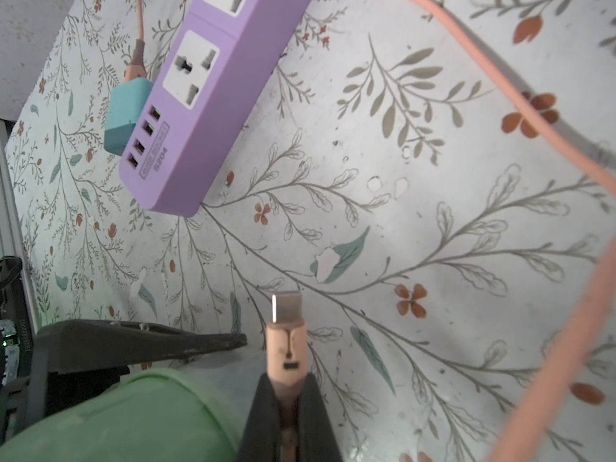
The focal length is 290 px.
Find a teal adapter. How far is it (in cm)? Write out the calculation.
Pixel: (129, 96)
Edge pixels: (106, 150), (136, 78)
Size in the image = sqrt((136 - 106)^2 + (150 - 78)^2) = 78 px
Actual size ≈ 5.2 cm
Depth = focal length * actual size / size in the image = 290 * 5.2 / 78 = 19.3 cm
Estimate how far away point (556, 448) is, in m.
0.098
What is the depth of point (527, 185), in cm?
10.8
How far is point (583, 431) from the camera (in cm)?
9.5
